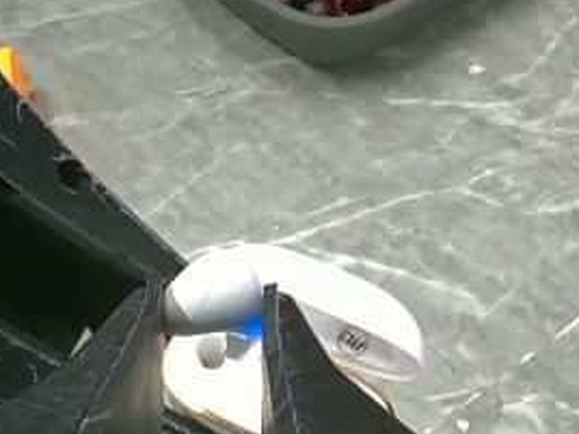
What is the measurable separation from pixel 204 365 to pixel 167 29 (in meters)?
0.490

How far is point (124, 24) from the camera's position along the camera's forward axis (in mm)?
645

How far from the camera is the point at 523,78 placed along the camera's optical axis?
60.0 cm

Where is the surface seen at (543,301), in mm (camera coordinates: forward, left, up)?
(511, -149, -50)

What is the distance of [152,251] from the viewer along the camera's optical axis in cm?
20.3

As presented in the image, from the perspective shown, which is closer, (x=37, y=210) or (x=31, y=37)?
(x=37, y=210)

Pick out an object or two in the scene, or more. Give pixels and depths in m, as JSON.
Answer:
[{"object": "white earbud", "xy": [230, 292], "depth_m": 0.143}]

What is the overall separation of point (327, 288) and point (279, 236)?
357 millimetres

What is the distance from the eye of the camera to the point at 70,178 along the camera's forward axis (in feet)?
0.663

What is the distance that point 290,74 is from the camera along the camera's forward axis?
0.611 metres

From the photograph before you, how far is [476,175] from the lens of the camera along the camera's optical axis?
56.0 centimetres

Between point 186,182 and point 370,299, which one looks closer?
point 370,299

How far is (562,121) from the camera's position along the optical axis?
0.579 metres

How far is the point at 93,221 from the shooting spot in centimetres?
19.9

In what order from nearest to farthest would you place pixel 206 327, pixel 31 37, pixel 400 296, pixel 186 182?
pixel 206 327
pixel 400 296
pixel 186 182
pixel 31 37

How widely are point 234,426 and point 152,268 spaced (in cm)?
4.2

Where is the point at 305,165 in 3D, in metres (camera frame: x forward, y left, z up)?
(0.569, -0.010, 0.035)

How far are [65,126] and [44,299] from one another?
1.274 ft
